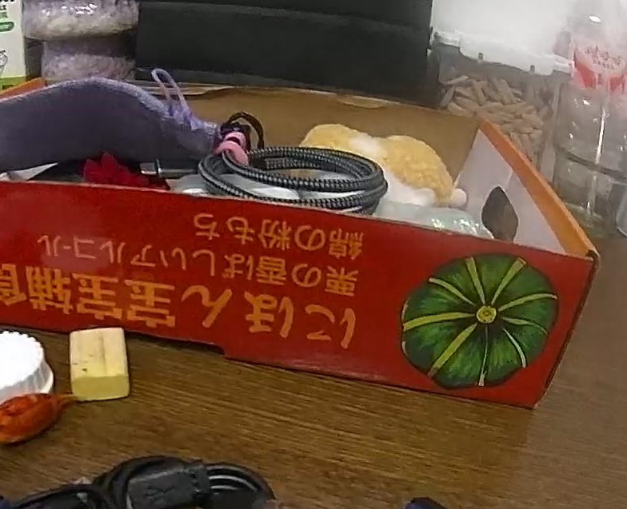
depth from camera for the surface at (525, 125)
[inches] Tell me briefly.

The surface at (525, 125) has a depth from the camera of 19 in.

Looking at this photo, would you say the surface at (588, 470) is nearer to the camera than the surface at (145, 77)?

yes

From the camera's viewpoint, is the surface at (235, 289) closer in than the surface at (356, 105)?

yes

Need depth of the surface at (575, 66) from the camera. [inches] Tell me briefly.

The surface at (575, 66) lies at roughly 19 in from the camera.

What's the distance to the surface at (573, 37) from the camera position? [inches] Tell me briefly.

The surface at (573, 37) appears at a camera distance of 19 in.

